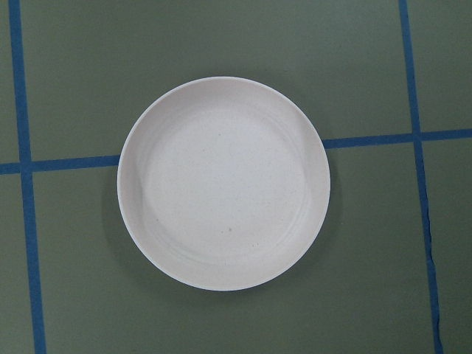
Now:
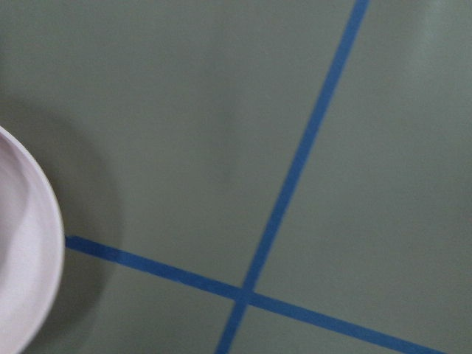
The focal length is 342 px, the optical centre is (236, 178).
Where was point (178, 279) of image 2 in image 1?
[374, 143]
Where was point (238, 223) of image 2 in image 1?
[394, 93]
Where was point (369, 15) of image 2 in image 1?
out of view
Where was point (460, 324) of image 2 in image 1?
out of view
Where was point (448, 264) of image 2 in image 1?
out of view
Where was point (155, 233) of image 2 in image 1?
[349, 119]
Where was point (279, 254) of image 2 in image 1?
[426, 102]
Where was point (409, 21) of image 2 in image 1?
out of view
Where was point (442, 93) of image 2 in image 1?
out of view
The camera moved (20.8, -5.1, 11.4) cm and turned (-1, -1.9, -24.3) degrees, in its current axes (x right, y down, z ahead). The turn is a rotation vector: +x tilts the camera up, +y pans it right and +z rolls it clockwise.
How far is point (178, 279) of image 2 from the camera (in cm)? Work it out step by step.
In image 1: (374, 143)
Lens distortion: small
With the camera's turn undone = (374, 143) rotated by (1, 1.9, 24.3) degrees = (391, 200)
Shift in x = 391 − 178 = 213 px
Pixels from centre = 391 − 236 = 155 px
Depth = (focal length × move right − pixels from centre × move ahead) / shift = (342 × 20.8 − 155 × 11.4) / 213 = (7113.6 − 1767) / 213 = 5346.6 / 213 = 25.1 cm
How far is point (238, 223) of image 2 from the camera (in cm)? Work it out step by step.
In image 1: (394, 93)
Lens distortion: small
With the camera's turn undone = (394, 93) rotated by (1, 1.9, 24.3) degrees = (431, 162)
Shift in x = 431 − 238 = 193 px
Pixels from centre = 431 − 236 = 195 px
Depth = (focal length × move right − pixels from centre × move ahead) / shift = (342 × 20.8 − 195 × 11.4) / 193 = (7113.6 − 2223) / 193 = 4890.6 / 193 = 25.3 cm
